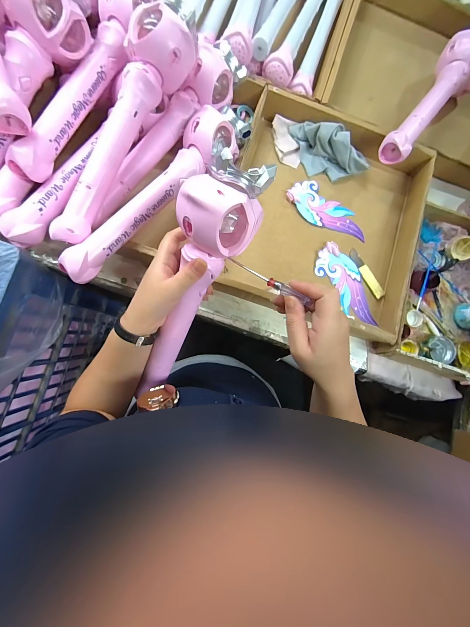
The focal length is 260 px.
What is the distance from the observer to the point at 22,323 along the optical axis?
0.40m

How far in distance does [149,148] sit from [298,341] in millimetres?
385

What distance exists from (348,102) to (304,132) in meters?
0.14

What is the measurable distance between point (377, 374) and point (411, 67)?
649 mm

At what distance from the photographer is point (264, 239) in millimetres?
484

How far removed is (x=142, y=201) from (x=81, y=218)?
0.281 feet

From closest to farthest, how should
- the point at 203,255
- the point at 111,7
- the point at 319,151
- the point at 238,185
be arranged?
1. the point at 238,185
2. the point at 203,255
3. the point at 111,7
4. the point at 319,151

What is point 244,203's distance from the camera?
0.837 feet

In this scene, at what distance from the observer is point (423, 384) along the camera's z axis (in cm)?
48.3

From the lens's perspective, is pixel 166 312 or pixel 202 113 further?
pixel 202 113

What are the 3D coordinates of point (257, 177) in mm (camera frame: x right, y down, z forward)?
(22, -131, 251)

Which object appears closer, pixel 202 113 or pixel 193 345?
pixel 202 113

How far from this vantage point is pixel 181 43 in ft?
1.12

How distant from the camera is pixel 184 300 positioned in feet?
1.05

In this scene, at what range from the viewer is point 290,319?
263 millimetres

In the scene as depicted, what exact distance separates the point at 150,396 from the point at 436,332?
518 mm

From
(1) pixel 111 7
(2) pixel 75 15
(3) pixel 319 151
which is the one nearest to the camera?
(2) pixel 75 15

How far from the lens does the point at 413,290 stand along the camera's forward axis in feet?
1.60

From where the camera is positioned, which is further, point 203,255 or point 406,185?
point 406,185

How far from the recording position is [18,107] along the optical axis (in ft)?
1.03

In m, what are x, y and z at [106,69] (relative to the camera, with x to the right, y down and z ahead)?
(-0.190, -0.361, 0.383)

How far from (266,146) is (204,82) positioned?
0.16 m

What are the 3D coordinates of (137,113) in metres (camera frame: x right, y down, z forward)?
(-0.136, -0.278, 0.360)
